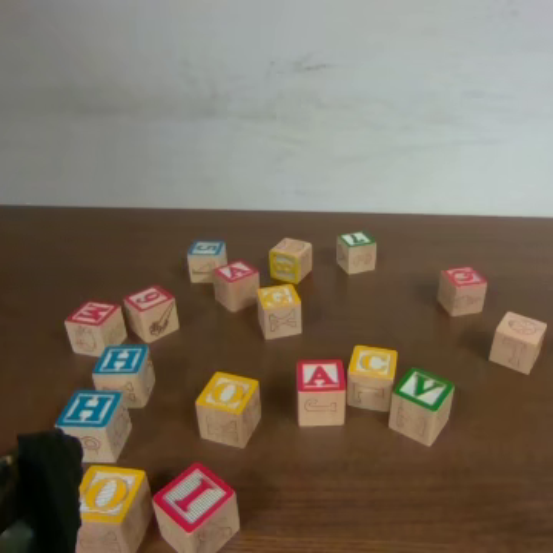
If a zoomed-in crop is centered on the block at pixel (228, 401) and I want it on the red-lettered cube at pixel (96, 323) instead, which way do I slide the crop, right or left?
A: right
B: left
B: left
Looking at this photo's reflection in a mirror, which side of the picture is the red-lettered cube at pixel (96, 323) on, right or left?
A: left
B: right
B: right
